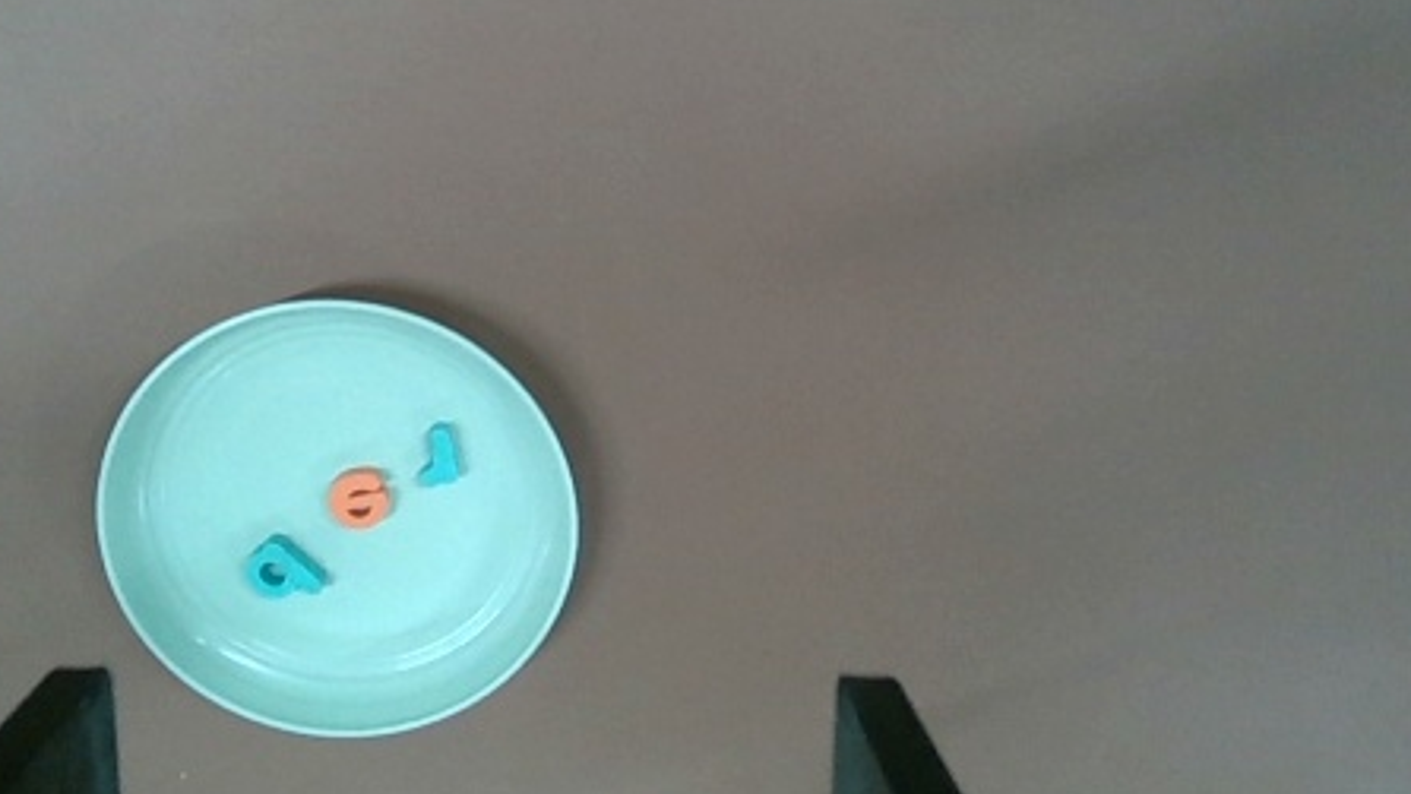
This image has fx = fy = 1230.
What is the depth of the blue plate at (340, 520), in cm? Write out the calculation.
Real size: about 19.8 cm
Edges: (99, 518), (577, 518)
Size in the image = 577 - 99 = 478 px
Depth = focal length * real size / size in the image = 1230 * 19.8 / 478 = 50.9 cm
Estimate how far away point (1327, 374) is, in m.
0.52
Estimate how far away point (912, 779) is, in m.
0.12
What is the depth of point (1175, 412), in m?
0.52
